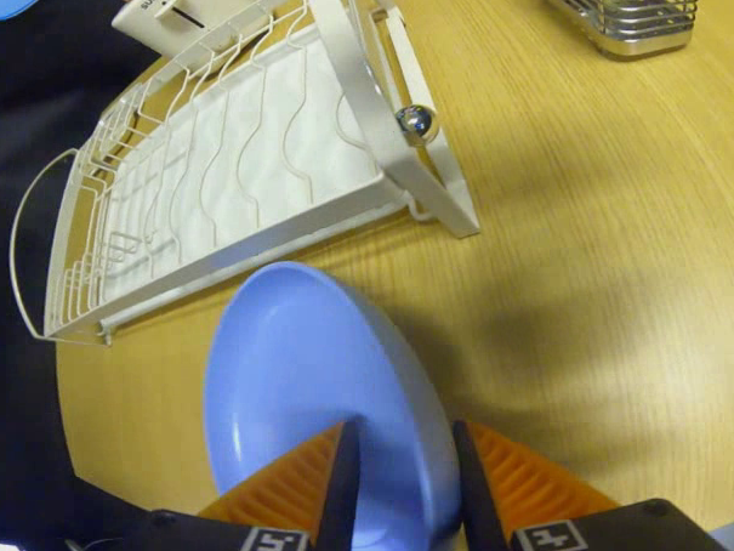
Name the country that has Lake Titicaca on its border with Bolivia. Peru shares Lake Titicaca with Bolivia.
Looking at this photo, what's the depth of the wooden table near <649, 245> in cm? 14.9 cm
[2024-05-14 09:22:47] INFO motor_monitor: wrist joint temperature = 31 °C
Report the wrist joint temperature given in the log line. 31 °C
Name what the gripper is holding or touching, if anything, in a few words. A blue bowl or plate
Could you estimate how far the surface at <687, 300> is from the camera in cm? 13.4 cm
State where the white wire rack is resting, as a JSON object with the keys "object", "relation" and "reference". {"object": "white wire rack", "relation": "on", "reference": "wooden table"}
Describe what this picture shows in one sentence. A gripper with orange and black fingers has hold of a blue bowl or plate beside a white wire dish rack on a light wooden table.
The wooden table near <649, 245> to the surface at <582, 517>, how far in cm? 14.4 cm
